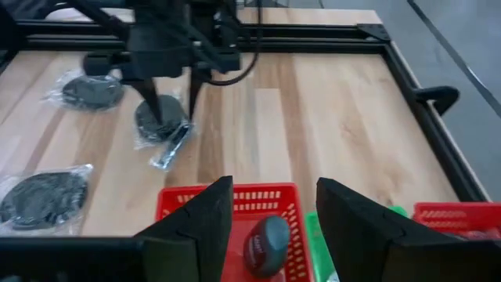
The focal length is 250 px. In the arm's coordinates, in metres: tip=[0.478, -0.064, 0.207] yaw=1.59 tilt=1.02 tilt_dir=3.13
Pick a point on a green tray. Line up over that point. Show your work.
Green tray: at (324, 269)
Going straight down, the gripper lands at: (255, 262)
Offset right in the picture ≈ 0.082 m
Offset up in the picture ≈ 0.006 m, ignoring height (the point only appears below the landing spot because of the viewpoint)
Picture right, in the arm's axes = (cos(yaw), sin(yaw)) = (cos(1.59), sin(1.59)) = (-0.019, 1.000)
Picture up, in the arm's axes = (-sin(yaw), cos(yaw)) = (-1.000, -0.019)
Move = offset right · picture right + offset up · picture up = 0.082 · (-0.019, 1.000) + 0.006 · (-1.000, -0.019) = (-0.008, 0.082) m
Goal = tip + move = (0.478, -0.064) + (-0.008, 0.082) = (0.470, 0.018) m
Distance to move = √((-0.008)² + 0.082²) = 0.082 m
Already lined up (within 0.02 m)? 0.082 ≥ 0.02, so no
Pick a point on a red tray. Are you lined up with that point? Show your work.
Red tray: at (261, 200)
Going straight down, the gripper lands at: (255, 262)
Offset right in the picture ≈ 0.010 m
Offset up in the picture ≈ 0.078 m
Picture right, in the arm's axes = (cos(yaw), sin(yaw)) = (cos(1.59), sin(1.59)) = (-0.019, 1.000)
Picture up, in the arm's axes = (-sin(yaw), cos(yaw)) = (-1.000, -0.019)
Move = offset right · picture right + offset up · picture up = 0.010 · (-0.019, 1.000) + 0.078 · (-1.000, -0.019) = (-0.078, 0.009) m
Goal = tip + move = (0.478, -0.064) + (-0.078, 0.009) = (0.400, -0.055) m
Distance to move = √((-0.078)² + 0.009²) = 0.079 m
Lined up (within 0.02 m)? 0.079 ≥ 0.02, so no
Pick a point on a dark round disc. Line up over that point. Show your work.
Dark round disc: at (42, 202)
Going straight down, the gripper lands at: (255, 262)
Offset right in the picture ≈ -0.261 m
Offset up in the picture ≈ 0.079 m
Picture right, in the arm's axes = (cos(yaw), sin(yaw)) = (cos(1.59), sin(1.59)) = (-0.019, 1.000)
Picture up, in the arm's axes = (-sin(yaw), cos(yaw)) = (-1.000, -0.019)
Move = offset right · picture right + offset up · picture up = -0.261 · (-0.019, 1.000) + 0.079 · (-1.000, -0.019) = (-0.074, -0.263) m
Goal = tip + move = (0.478, -0.064) + (-0.074, -0.263) = (0.404, -0.327) m
Distance to move = √((-0.074)² + (-0.263)²) = 0.273 m
Already lined up (within 0.02 m)? 0.273 ≥ 0.02, so no
